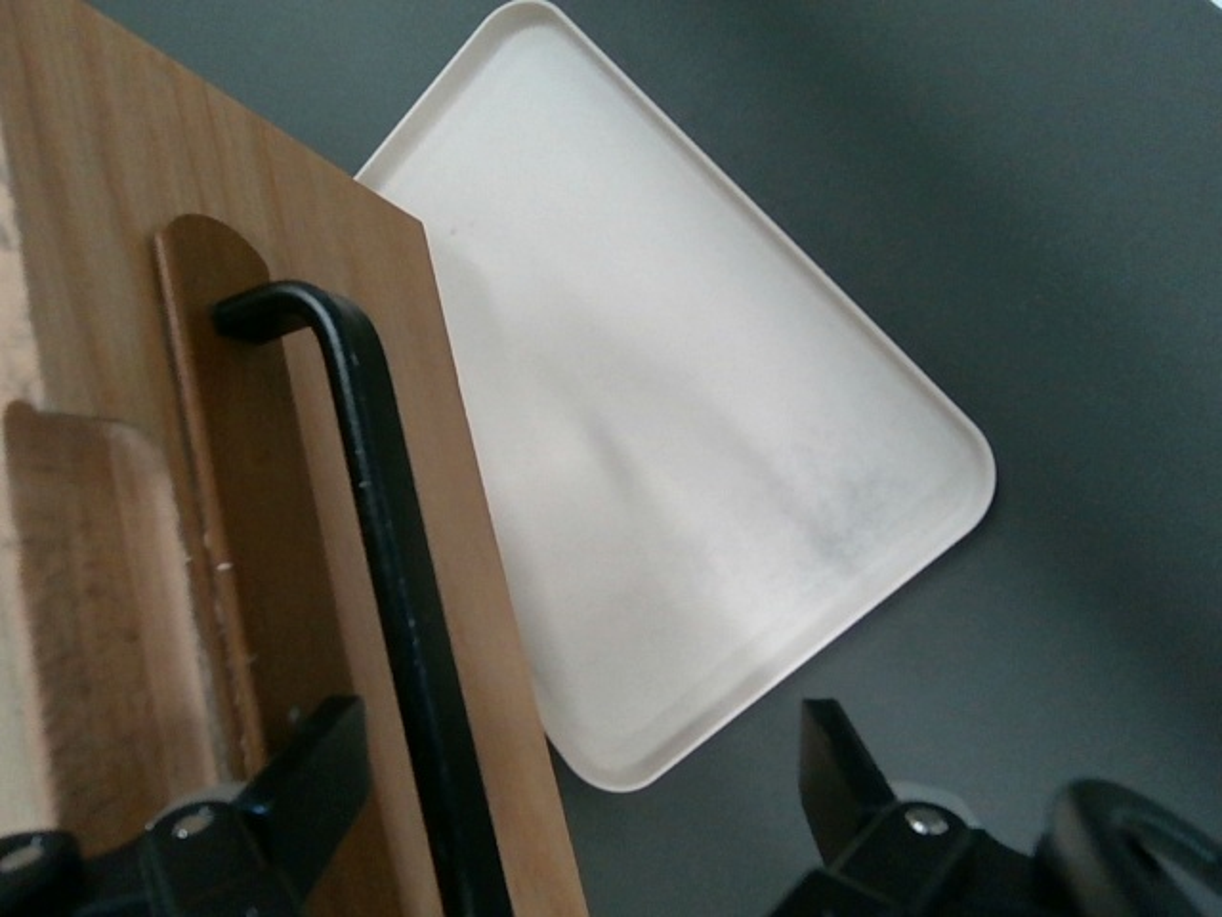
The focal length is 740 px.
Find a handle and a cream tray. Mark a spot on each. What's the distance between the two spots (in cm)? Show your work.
Handle: at (390, 556), depth ~ 15.3 cm
Cream tray: at (688, 421), depth ~ 39.1 cm
Difference across the image ~ 9.3 cm
Depth difference = 39.1 - 15.3 = 23.8 cm
Total distance = sqrt(difference across the image**2 + depth difference**2) = sqrt(9.3**2 + 23.8**2) = 25.6 cm
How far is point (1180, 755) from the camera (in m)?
0.317
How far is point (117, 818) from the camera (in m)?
0.122
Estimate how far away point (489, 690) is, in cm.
22.6
